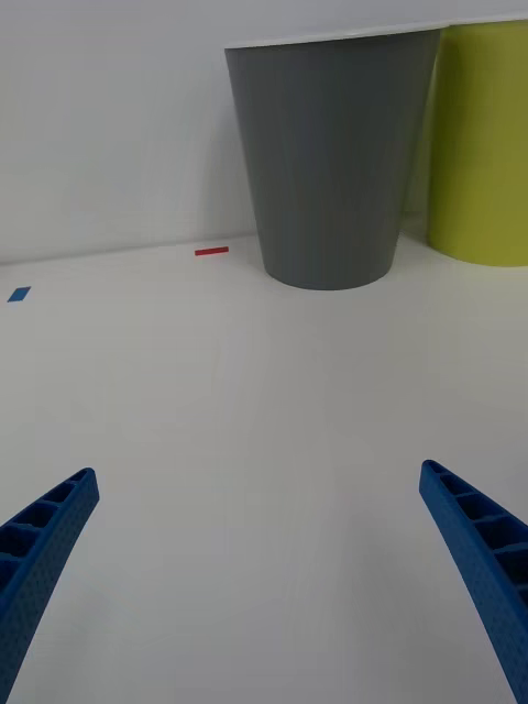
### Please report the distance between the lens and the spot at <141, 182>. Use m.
0.555

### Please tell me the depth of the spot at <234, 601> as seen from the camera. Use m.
0.219

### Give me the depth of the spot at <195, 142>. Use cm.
53.4

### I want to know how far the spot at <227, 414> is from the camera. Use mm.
330

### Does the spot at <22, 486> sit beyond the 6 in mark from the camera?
yes

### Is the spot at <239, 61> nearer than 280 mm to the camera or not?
no

